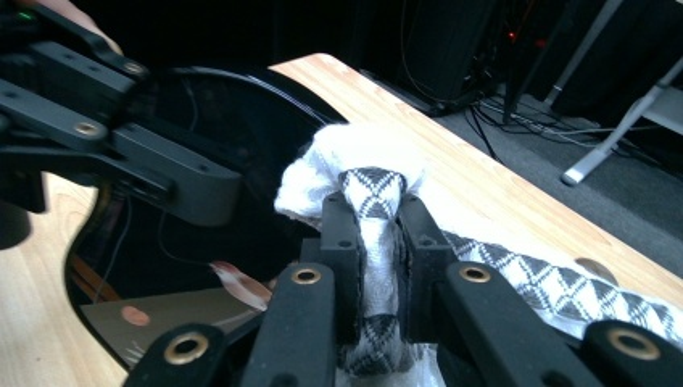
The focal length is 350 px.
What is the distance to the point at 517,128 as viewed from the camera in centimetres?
182.9

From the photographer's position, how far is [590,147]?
5.849ft

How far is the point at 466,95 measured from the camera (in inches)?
68.98

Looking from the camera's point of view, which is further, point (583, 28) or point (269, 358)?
point (583, 28)

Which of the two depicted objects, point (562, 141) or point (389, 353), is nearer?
point (389, 353)

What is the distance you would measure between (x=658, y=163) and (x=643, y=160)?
0.061 metres

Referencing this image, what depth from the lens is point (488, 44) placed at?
65.76 inches

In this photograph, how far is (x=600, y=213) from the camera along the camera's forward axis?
57.55 inches

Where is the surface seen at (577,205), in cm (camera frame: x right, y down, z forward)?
(100.2, 5.2, 147.3)

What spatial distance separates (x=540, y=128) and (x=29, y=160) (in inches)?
83.32

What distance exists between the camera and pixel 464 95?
1.743 meters

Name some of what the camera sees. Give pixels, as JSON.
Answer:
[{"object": "cloth", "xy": [371, 200]}, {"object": "plate", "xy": [200, 242]}]

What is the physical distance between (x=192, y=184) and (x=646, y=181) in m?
2.169

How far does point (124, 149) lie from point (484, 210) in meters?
0.407

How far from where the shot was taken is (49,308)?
0.928ft

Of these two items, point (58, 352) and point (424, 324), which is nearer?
point (424, 324)

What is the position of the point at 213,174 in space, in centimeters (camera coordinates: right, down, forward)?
(-3.5, -0.5, 9.6)

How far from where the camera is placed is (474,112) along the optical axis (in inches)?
72.87
